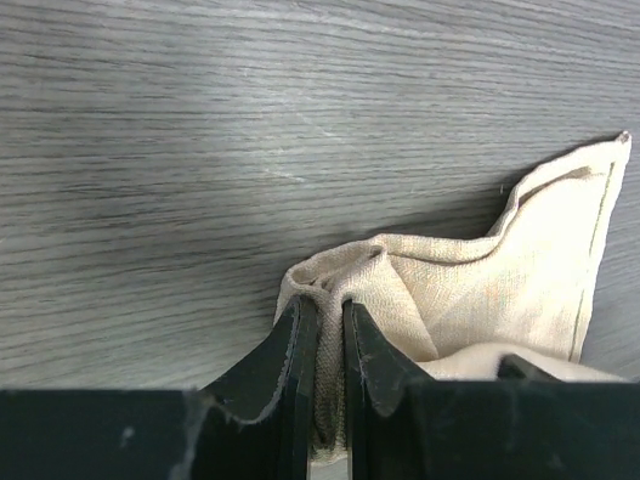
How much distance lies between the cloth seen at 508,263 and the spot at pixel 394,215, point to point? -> 7.1cm
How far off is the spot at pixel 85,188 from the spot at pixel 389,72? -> 8.5cm
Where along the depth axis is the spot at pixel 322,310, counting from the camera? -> 14.2cm
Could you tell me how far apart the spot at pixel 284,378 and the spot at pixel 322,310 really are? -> 6.0cm
